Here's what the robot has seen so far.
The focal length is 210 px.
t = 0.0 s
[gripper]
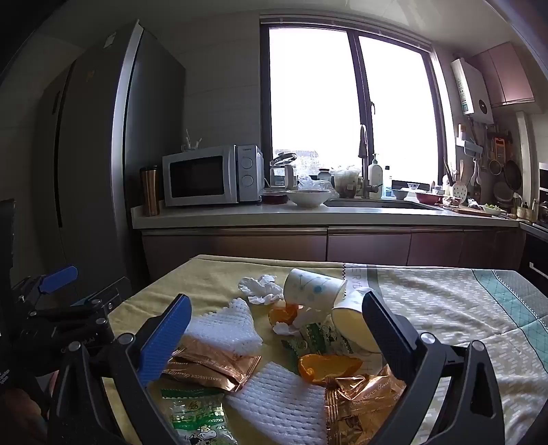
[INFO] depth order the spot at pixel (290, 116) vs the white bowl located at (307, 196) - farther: the spot at pixel (290, 116)
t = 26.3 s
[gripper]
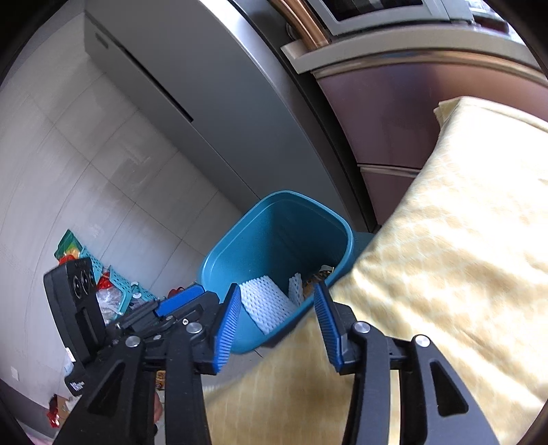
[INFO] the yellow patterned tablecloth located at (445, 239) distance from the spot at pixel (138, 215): 53in
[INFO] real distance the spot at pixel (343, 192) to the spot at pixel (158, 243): 44in
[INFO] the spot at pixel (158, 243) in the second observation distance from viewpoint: 47in
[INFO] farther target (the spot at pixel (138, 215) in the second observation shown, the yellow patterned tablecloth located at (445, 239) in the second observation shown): the spot at pixel (138, 215) in the second observation shown
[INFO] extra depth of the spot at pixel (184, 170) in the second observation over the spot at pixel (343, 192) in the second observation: 20in
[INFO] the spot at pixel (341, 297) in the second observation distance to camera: 5in
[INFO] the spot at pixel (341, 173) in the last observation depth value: 25in
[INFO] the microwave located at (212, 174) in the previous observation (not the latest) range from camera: 33in
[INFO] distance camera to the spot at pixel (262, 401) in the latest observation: 4in
